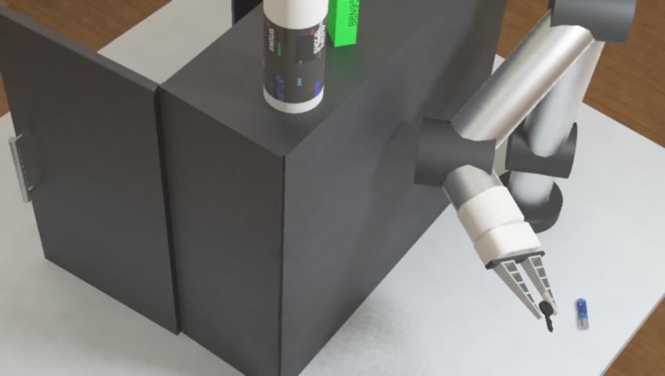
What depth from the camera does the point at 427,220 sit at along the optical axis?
1.821 meters

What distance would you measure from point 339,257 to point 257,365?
0.198 metres

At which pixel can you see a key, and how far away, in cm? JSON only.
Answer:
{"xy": [547, 312], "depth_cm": 139.9}

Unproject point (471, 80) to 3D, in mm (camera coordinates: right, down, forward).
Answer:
(200, -155, 1660)

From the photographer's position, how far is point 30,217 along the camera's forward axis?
1824 mm

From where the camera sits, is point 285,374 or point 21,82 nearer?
point 21,82

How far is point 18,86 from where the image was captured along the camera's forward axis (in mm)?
1469

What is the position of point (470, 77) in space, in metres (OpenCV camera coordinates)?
(0.196, -0.157, 1.649)

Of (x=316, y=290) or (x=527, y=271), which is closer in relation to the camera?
(x=527, y=271)

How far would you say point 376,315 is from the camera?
1.733m

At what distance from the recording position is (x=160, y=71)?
2049 mm

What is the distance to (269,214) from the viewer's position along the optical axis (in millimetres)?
1338

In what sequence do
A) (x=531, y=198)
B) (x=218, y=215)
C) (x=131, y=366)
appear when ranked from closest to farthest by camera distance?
(x=218, y=215) → (x=131, y=366) → (x=531, y=198)

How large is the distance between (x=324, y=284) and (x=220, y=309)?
145 millimetres

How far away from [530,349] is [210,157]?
62.9 centimetres

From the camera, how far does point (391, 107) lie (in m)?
1.446

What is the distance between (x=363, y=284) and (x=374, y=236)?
10.0cm

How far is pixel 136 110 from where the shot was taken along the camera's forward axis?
135.3 centimetres
